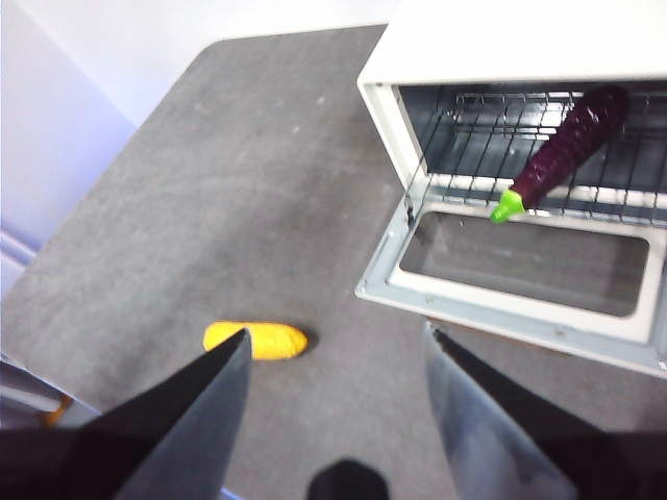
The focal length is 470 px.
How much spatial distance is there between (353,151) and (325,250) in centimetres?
17.2

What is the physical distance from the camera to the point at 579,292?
0.46 meters

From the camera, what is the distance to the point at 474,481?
9.8 centimetres

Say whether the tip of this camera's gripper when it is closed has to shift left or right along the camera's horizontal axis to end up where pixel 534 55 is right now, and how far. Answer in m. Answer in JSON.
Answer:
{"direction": "right", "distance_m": 0.151}

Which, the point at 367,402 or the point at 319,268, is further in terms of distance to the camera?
the point at 319,268

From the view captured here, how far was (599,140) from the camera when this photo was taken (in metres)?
0.41

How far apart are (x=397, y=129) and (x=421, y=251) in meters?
0.15

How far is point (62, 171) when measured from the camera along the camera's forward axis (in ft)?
4.63

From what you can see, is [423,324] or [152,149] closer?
[423,324]

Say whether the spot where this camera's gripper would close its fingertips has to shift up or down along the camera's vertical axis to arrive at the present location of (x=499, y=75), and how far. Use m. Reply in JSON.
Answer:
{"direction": "up", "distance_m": 0.163}

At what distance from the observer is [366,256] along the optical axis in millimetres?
583

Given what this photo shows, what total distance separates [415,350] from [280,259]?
231 millimetres

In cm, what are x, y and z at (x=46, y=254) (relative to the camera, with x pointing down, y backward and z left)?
(1.1, -84.9, 53.1)

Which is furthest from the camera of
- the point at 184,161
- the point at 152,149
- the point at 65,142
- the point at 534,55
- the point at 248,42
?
the point at 65,142

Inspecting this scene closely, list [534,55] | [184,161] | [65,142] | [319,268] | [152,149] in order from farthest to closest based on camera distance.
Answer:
[65,142] → [152,149] → [184,161] → [319,268] → [534,55]

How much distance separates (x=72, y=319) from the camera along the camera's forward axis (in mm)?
726

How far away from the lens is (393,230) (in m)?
0.54

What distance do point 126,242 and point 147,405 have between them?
0.77 meters

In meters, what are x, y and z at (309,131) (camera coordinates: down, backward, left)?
(-0.189, -0.759, 0.053)

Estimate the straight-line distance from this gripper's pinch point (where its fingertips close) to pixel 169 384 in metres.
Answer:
0.05

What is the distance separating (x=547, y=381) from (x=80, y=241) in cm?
77.3

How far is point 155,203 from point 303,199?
0.965 feet

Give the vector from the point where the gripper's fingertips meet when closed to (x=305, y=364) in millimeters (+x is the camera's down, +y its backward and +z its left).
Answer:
(105, -398, 41)

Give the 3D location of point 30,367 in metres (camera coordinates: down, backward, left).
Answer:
(0.178, -0.705, 0.465)

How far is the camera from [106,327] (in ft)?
2.26

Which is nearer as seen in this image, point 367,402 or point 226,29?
point 367,402

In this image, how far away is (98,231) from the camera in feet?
2.72
